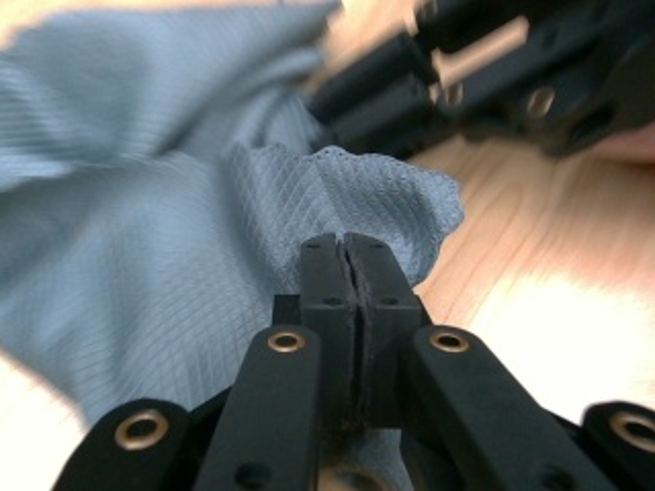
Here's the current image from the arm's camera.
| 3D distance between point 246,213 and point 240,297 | 2.3 cm |
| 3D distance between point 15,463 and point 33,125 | 10.6 cm |
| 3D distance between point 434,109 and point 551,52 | 3.0 cm |
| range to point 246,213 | 12.2 cm |
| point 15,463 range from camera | 11.4 cm |
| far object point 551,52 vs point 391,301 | Point 551,52 |
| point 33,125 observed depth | 14.5 cm |
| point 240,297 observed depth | 11.7 cm |
